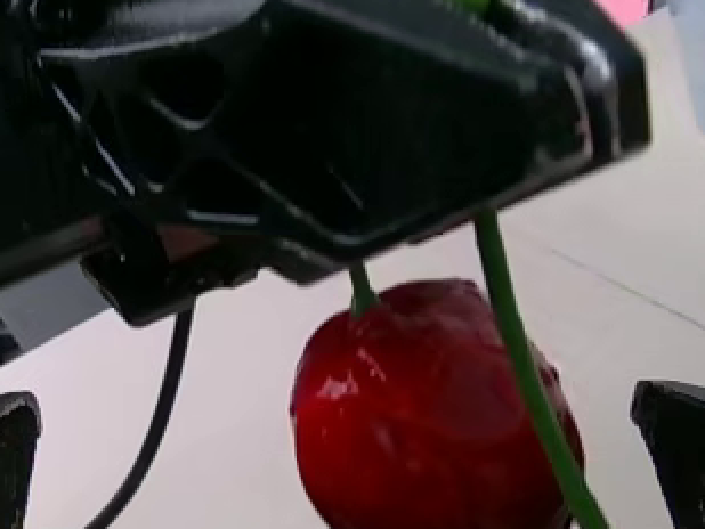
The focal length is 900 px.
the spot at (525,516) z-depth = 8.7 cm
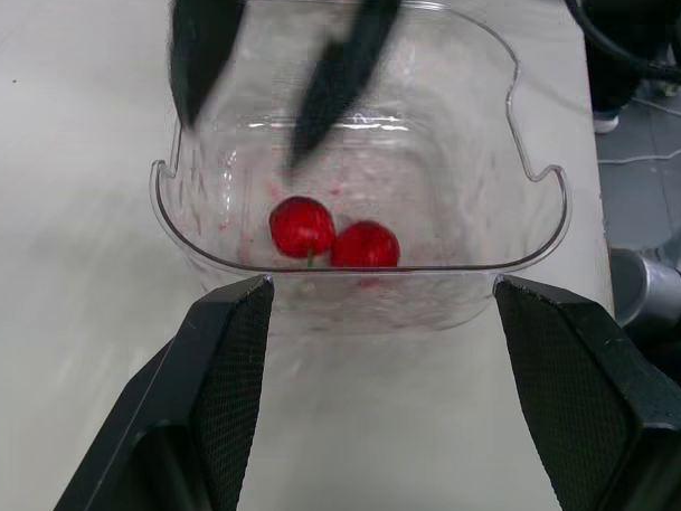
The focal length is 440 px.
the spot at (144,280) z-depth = 20.7 cm
